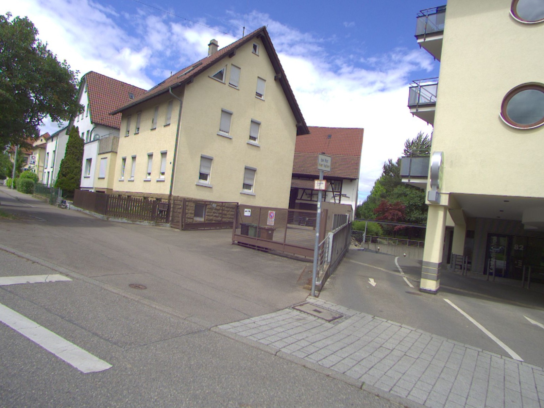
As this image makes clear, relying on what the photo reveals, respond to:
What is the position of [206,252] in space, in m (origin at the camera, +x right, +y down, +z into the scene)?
(-2.22, 1.57, 11.31)

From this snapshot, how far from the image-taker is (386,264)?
1815 centimetres

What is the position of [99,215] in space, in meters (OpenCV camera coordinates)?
(-9.43, 0.60, 18.03)

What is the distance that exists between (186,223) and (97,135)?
61.8ft

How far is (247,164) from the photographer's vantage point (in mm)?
21634

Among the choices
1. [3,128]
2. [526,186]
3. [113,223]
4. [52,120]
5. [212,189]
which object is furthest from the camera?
[212,189]

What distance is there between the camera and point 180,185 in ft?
60.7

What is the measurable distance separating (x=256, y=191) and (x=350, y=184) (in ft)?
61.4

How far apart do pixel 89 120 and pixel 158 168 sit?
17.8m

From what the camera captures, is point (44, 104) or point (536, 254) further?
point (536, 254)

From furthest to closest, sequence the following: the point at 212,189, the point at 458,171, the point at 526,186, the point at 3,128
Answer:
the point at 212,189 > the point at 3,128 > the point at 458,171 > the point at 526,186

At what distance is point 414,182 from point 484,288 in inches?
195

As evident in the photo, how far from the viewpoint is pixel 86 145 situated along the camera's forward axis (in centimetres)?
3060

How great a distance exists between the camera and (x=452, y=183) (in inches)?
391

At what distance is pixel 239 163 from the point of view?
69.5 ft

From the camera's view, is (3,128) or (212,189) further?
(212,189)

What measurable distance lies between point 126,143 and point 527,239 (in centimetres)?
2688

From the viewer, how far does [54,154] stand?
152 feet

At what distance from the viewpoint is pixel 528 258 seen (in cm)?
2018

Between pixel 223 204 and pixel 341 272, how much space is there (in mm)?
10117

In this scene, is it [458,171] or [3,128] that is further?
[3,128]

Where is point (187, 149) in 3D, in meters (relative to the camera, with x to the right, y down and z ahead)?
(-4.72, -2.93, 18.65)

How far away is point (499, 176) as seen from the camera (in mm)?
9368
